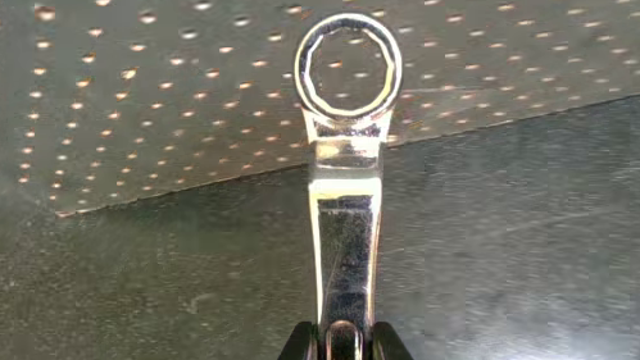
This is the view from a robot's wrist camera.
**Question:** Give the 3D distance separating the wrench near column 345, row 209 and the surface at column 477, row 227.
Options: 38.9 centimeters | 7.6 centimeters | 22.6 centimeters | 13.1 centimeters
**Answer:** 22.6 centimeters

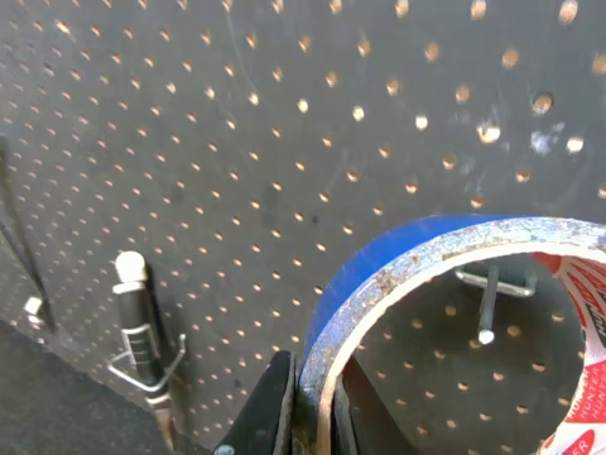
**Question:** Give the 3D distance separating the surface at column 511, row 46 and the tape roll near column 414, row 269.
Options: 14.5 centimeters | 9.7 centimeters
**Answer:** 9.7 centimeters

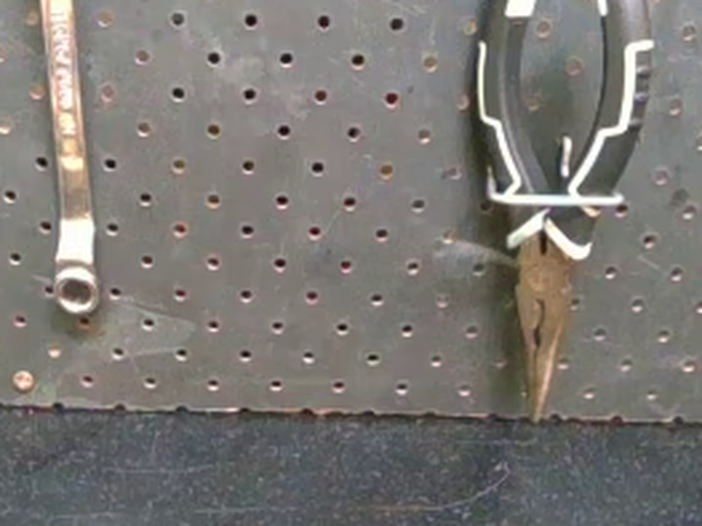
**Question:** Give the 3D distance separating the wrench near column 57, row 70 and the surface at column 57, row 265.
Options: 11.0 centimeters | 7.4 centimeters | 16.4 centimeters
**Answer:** 7.4 centimeters

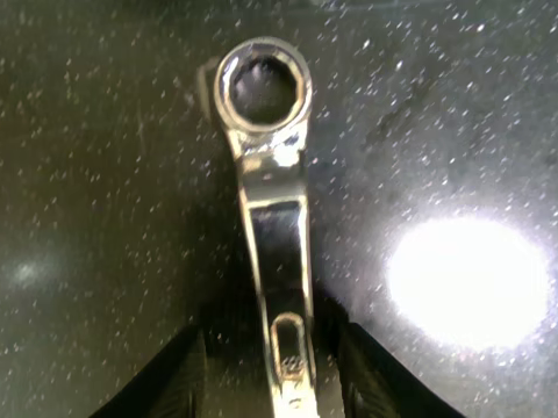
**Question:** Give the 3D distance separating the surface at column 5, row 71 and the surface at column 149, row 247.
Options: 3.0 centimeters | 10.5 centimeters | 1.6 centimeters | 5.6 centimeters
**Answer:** 5.6 centimeters

